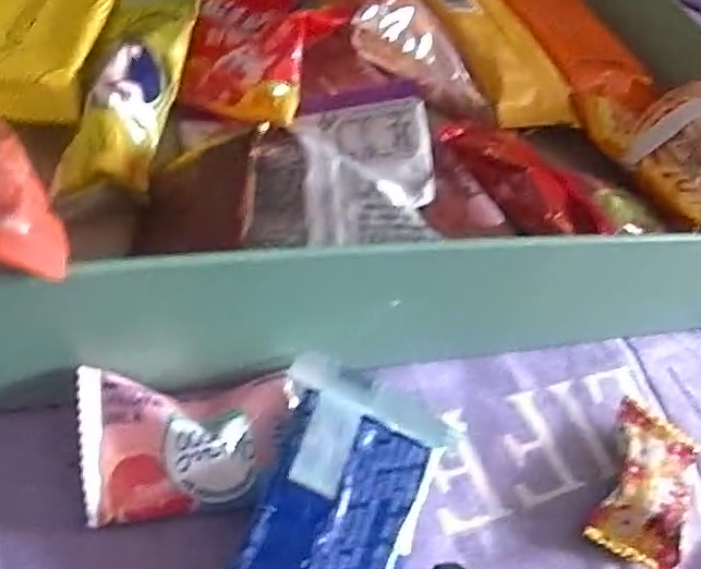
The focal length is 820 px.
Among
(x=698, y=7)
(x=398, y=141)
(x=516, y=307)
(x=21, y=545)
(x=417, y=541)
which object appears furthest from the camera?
(x=698, y=7)

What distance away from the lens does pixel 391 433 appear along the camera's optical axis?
0.22 meters

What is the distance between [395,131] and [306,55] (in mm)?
52

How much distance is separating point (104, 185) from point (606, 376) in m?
0.18

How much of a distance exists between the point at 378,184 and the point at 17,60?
136mm

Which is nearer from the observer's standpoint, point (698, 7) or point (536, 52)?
point (536, 52)

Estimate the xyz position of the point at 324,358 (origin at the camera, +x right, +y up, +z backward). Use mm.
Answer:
(-7, -21, -231)

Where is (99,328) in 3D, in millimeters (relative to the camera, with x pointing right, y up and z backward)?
(-60, -10, -189)

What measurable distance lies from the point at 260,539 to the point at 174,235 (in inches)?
3.70

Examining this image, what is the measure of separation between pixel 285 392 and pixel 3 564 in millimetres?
88

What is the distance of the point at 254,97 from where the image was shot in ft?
0.94

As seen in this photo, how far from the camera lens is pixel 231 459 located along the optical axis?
0.20 metres

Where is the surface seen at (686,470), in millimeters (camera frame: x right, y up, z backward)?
(117, -59, -255)

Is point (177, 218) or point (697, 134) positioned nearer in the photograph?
point (177, 218)

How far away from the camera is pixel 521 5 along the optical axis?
39.4 cm

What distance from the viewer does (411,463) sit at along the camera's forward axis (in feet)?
0.70

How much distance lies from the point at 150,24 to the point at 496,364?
0.18 meters

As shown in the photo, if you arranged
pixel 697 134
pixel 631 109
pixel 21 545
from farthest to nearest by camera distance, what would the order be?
pixel 631 109, pixel 697 134, pixel 21 545

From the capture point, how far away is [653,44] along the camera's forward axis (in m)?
0.41

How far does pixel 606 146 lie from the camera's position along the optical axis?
0.34 m

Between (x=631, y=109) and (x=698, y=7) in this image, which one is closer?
(x=631, y=109)

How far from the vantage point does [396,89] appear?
0.987 ft

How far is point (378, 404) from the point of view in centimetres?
22.2
